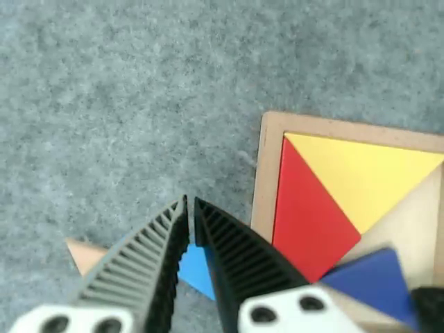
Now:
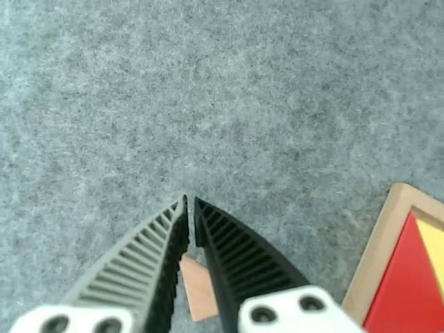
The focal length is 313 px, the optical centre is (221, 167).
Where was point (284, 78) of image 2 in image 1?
[143, 24]
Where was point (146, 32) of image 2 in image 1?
out of view
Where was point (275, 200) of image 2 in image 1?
[163, 159]
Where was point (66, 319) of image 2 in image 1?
on the gripper
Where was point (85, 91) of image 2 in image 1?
out of view
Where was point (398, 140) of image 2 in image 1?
[286, 64]
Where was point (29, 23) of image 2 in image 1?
out of view
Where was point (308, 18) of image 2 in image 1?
out of view
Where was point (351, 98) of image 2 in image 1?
[224, 30]
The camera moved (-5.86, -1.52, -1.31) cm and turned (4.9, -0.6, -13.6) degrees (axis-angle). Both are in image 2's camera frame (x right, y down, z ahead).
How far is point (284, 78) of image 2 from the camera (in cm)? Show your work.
In image 1: (143, 24)
Lens distortion: small
With the camera's turn undone = (143, 24) rotated by (-4.9, 0.6, 13.6) degrees = (181, 42)
Parallax in x = 181 − 284 = -103 px
Pixels from centre = 181 − 221 = -40 px
Depth = (focal length × move right − pixels from centre × move ahead) ÷ parallax = (313 × (-5.86) − (-40) × (-1.31)) ÷ (-103) = (-1834.18 − 52.4) ÷ (-103) = -1886.58 ÷ (-103) = 18.3 cm
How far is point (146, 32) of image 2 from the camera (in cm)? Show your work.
In image 1: out of view, so can't triangulate
Depth ≈ 17.3 cm
